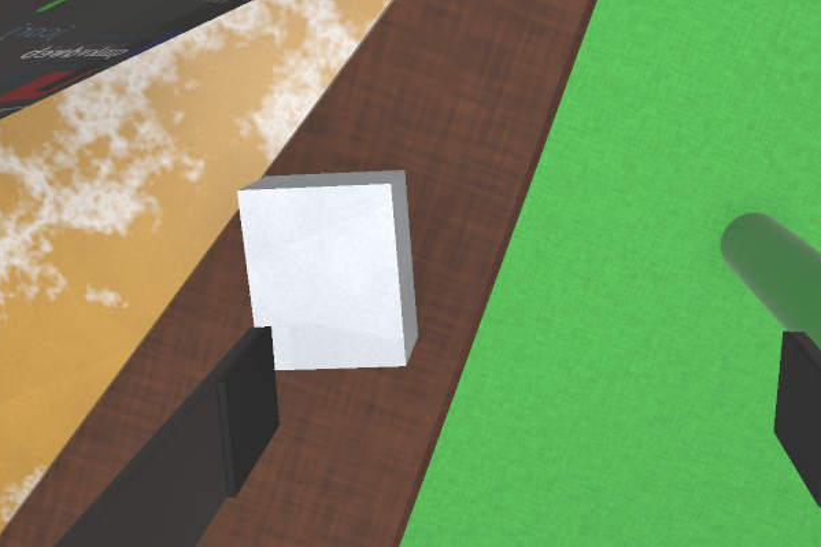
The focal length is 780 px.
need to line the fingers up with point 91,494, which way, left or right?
left

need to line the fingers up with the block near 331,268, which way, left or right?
left

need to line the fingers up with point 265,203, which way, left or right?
left

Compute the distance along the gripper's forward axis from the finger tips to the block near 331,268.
approximately 5 millimeters

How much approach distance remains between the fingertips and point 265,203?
approximately 6 millimeters

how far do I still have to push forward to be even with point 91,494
approximately 22 millimeters

